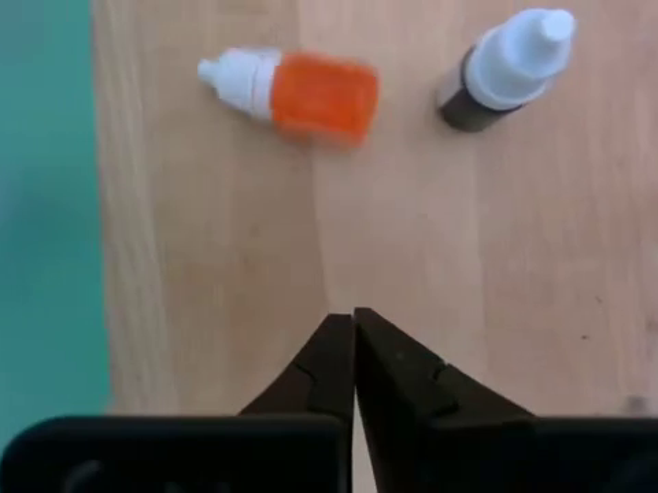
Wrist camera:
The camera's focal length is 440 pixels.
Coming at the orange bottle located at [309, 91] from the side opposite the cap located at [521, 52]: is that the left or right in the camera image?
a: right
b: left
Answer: b
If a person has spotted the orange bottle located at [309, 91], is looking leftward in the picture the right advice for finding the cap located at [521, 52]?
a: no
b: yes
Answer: a
